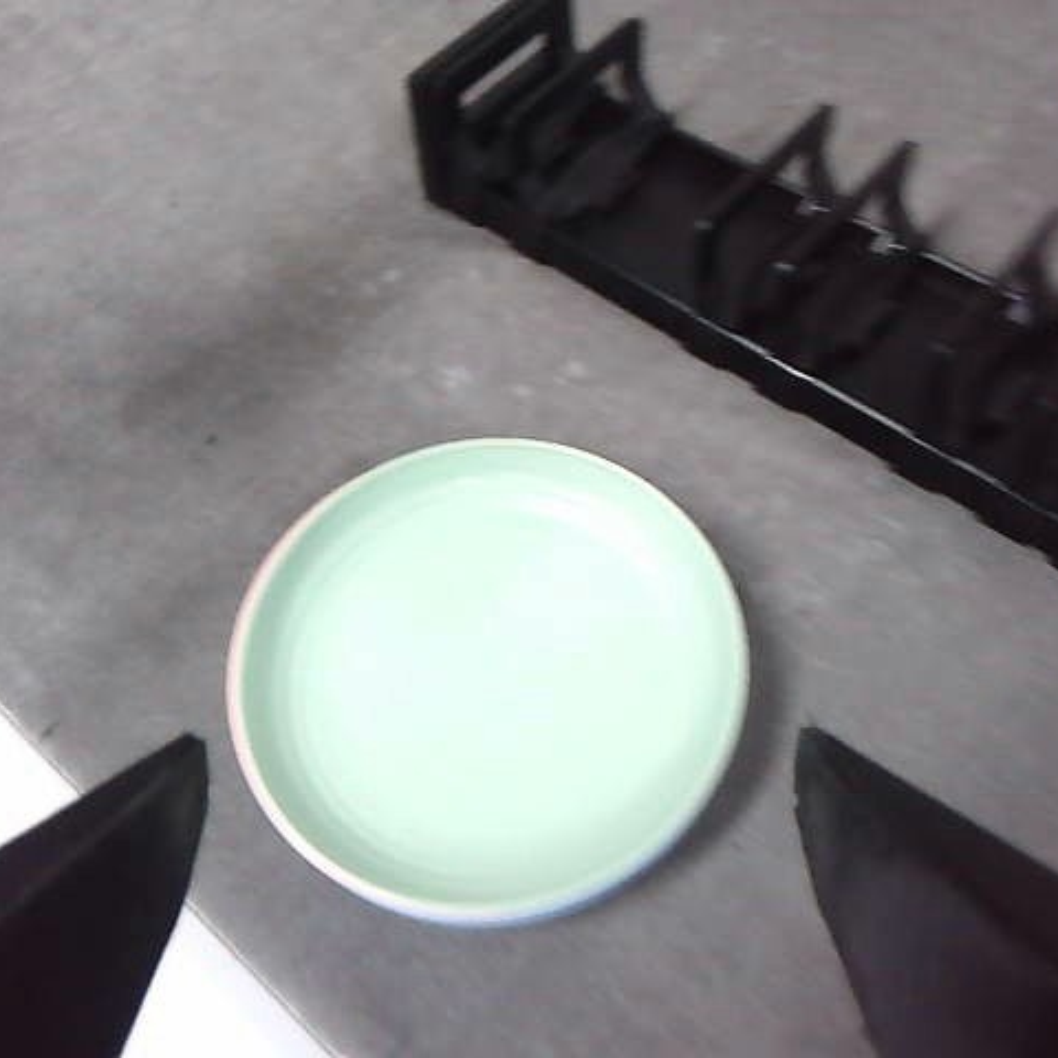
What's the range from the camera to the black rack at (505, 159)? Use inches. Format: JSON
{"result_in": 20}
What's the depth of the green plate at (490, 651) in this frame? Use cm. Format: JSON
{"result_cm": 43}
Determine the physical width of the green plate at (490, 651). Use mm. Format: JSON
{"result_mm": 204}
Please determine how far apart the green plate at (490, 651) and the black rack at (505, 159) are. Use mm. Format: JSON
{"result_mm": 262}
